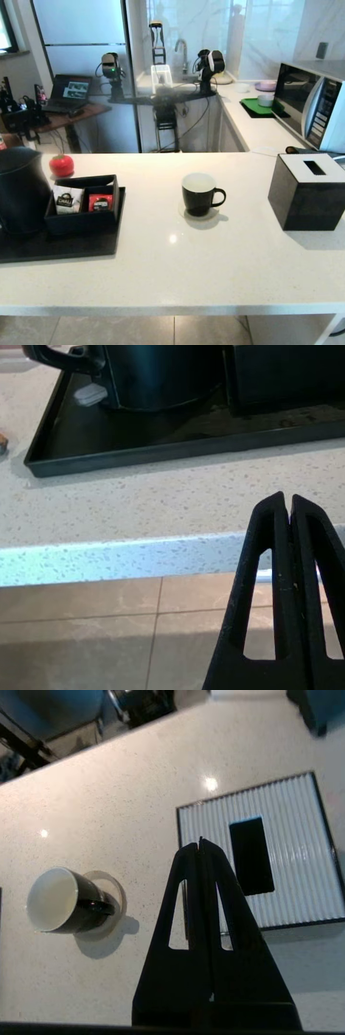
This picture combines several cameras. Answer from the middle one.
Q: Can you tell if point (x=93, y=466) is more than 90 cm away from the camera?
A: No
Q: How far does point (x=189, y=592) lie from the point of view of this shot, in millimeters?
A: Roughly 1466 mm from the viewpoint.
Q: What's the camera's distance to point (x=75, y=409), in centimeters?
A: The camera is 51.2 cm from point (x=75, y=409).
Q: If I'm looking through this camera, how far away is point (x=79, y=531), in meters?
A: It's 0.376 m away.
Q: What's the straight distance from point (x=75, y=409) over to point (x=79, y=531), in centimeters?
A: My estimate is 18.3 cm.
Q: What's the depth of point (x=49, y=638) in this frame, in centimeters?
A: The camera is 145.9 cm from point (x=49, y=638).
